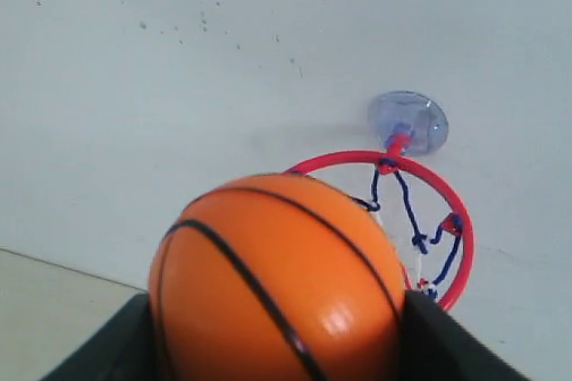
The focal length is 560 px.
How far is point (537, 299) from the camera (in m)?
0.324
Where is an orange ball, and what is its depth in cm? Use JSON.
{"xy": [277, 287], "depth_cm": 9.3}
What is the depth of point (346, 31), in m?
0.260
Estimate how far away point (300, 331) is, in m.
0.092
